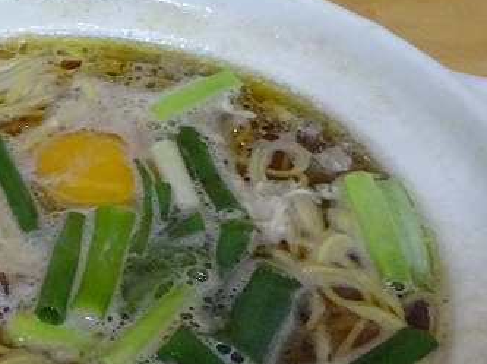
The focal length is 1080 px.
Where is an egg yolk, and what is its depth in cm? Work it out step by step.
Position in the image: (87, 170)
Opposite edges: (37, 161), (133, 177)
Apparent span = √((133 − 37)² + (177 − 161)²) = 97 px
True span ≈ 2.8 cm
Depth = focal length × true span ÷ apparent span = 1080 × 2.8 ÷ 97 = 31.2 cm
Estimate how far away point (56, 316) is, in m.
0.276
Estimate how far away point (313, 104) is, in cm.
32.4
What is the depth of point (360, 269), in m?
0.293
